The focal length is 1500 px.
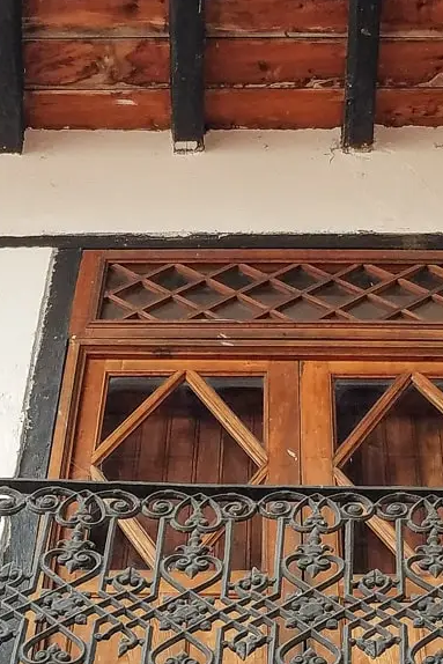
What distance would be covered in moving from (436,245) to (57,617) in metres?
2.29

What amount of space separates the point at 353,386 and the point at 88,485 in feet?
3.97

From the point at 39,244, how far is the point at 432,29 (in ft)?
5.50

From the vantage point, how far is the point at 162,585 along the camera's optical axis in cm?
404

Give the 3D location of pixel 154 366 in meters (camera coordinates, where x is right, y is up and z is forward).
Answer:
(-0.21, -0.11, 4.68)

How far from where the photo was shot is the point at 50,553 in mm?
3597

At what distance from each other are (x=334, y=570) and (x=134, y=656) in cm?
57

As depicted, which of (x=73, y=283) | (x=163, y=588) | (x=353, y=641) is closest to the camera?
(x=353, y=641)

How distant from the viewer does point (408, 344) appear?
4695 mm

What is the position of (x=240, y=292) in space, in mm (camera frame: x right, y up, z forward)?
(62, 131, 4951)

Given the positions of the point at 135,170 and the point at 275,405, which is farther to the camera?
the point at 135,170

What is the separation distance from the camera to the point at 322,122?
573 centimetres

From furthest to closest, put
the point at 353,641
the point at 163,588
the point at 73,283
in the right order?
the point at 73,283
the point at 163,588
the point at 353,641

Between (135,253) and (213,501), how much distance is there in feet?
5.29

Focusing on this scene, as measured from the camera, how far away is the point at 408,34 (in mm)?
5576

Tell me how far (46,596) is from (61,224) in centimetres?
206

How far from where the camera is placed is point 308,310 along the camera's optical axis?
488 cm

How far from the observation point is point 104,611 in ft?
11.3

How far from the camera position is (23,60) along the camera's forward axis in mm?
5640

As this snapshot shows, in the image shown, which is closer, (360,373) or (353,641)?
(353,641)

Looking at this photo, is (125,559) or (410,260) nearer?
(125,559)

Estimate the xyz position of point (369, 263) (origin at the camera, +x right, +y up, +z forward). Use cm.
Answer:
(50, 23, 507)

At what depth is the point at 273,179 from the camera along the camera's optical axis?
545cm
